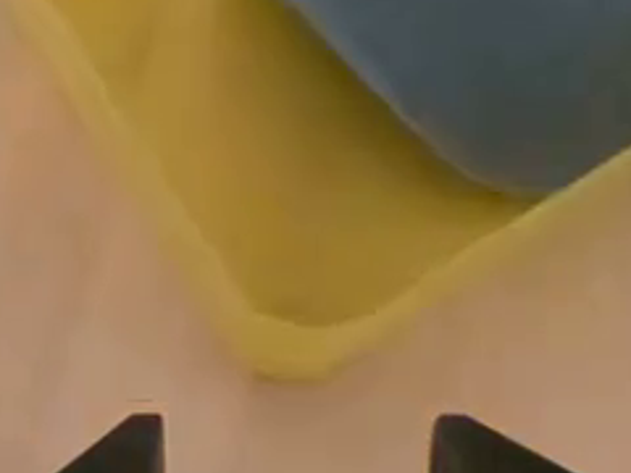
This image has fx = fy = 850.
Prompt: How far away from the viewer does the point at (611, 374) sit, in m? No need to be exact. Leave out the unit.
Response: 0.24

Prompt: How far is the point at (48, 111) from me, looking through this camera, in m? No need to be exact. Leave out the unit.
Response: 0.25

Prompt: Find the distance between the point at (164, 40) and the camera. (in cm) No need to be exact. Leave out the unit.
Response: 26

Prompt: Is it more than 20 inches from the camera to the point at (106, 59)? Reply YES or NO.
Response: NO.

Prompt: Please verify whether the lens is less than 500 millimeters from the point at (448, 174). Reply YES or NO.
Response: YES.

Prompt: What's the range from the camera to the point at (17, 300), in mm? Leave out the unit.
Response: 225

